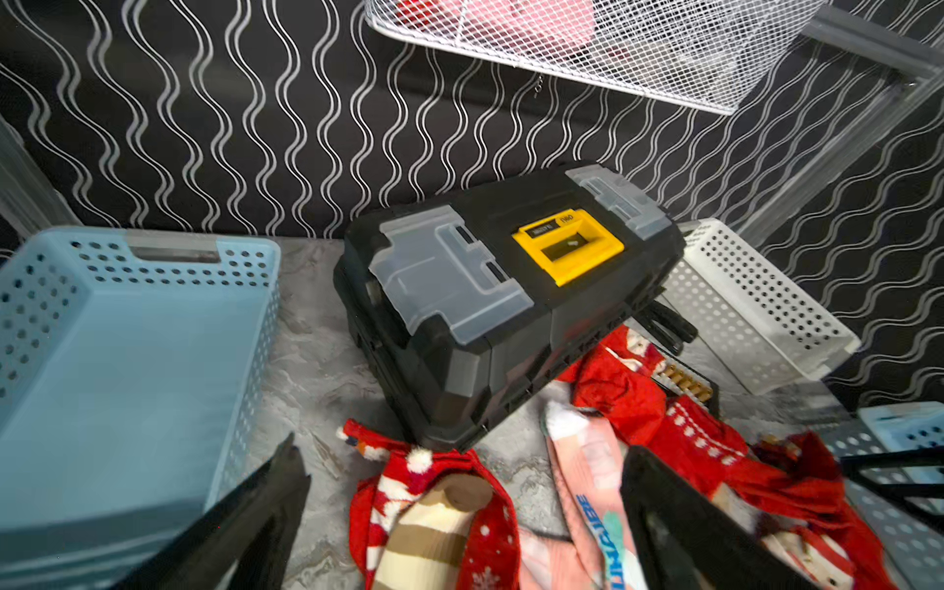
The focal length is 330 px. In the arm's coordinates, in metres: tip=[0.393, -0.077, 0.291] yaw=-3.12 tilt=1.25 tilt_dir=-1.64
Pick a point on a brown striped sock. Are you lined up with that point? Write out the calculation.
Brown striped sock: pixel (424, 549)
Spot straight below the gripper: (390, 566)
Offset right in the picture ≈ 0.027 m
Offset up in the picture ≈ 0.011 m
Picture right, in the arm's axes = (cos(yaw), sin(yaw)) = (cos(-3.12), sin(-3.12)) = (-1.000, -0.022)
Picture up, in the arm's axes = (-sin(yaw), cos(yaw)) = (0.022, -1.000)
Move = offset right · picture right + offset up · picture up = 0.027 · (-1.000, -0.022) + 0.011 · (0.022, -1.000) = (-0.027, -0.012) m
New position = tip + move = (0.393, -0.077) + (-0.027, -0.012) = (0.366, -0.089) m
Distance to move = √((-0.027)² + (-0.012)²) = 0.030 m
Lined up (within 0.02 m)? 0.030 ≥ 0.02, so no
